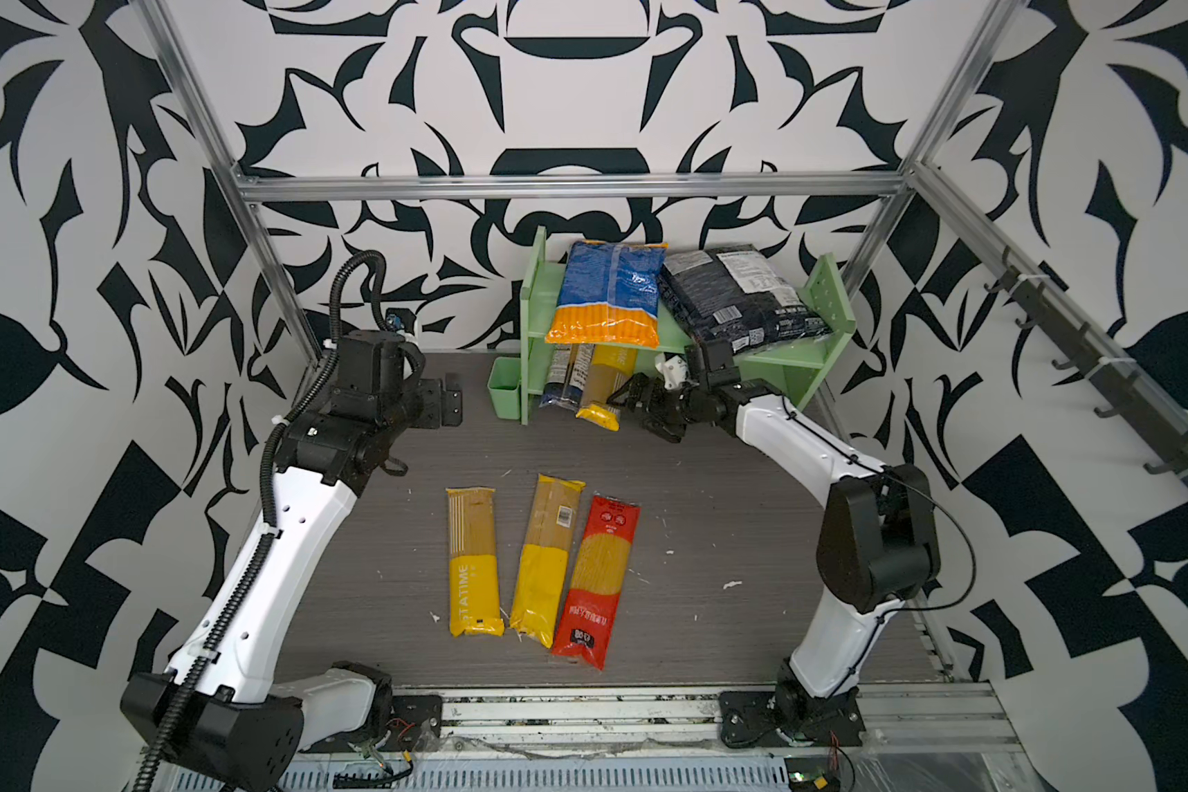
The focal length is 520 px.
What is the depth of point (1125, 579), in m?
0.602
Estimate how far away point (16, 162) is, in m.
0.563
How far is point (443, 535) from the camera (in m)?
0.934
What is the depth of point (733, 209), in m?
1.014
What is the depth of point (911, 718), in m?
0.769
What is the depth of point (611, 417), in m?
0.924
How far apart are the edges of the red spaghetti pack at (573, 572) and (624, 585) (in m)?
0.088
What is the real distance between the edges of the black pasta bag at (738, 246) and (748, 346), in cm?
22.3
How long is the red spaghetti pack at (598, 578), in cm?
28.1
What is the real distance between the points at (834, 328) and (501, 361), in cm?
59.9
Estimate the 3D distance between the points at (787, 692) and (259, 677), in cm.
61.2
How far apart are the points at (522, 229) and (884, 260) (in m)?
0.710
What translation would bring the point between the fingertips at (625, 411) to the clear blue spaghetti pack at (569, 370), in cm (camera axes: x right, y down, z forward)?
-9.4, -7.6, 6.0
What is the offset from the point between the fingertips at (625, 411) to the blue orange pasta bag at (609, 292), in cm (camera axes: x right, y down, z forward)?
-3.6, -19.4, -6.8
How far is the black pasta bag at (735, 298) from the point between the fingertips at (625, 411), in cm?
25.9
